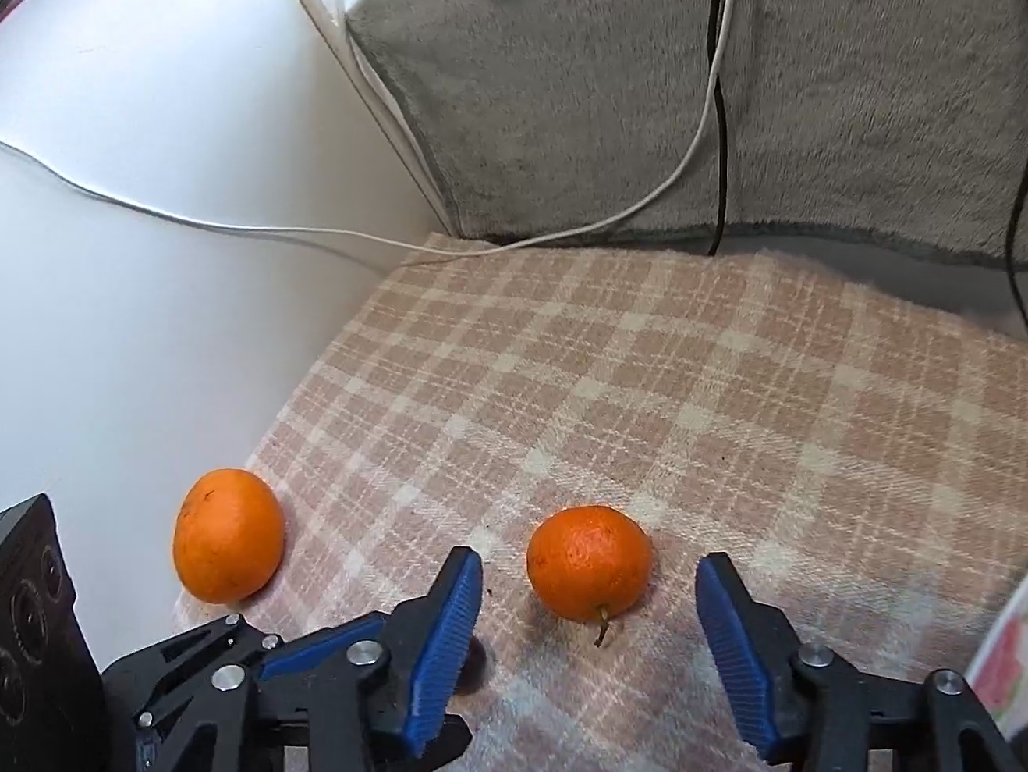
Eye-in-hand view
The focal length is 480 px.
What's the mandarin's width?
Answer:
3.7 centimeters
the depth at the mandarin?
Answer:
12.8 centimeters
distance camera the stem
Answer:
13.7 centimeters
